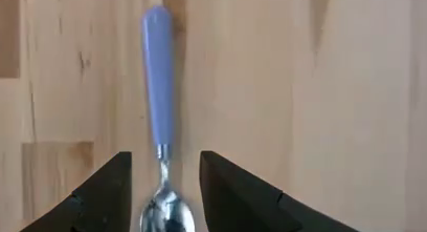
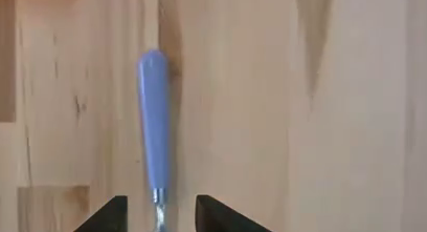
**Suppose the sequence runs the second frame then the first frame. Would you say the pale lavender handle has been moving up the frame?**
yes

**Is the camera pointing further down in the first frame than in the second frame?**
yes

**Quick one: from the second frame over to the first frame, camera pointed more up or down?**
down

